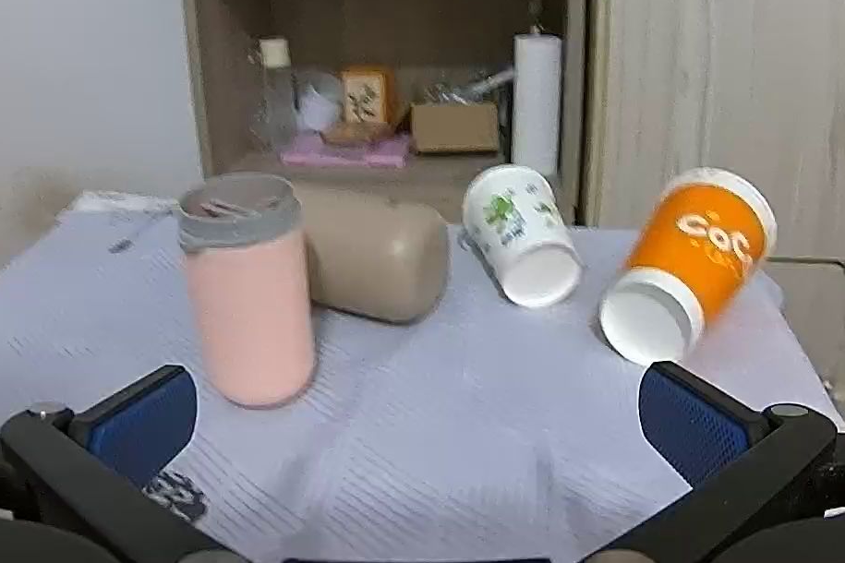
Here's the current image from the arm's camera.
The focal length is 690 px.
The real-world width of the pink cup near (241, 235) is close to 5.9 cm.
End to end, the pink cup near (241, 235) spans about 12.2 cm.
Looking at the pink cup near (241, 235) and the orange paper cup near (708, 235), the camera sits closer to the pink cup.
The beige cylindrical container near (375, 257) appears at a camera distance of 41.1 cm.
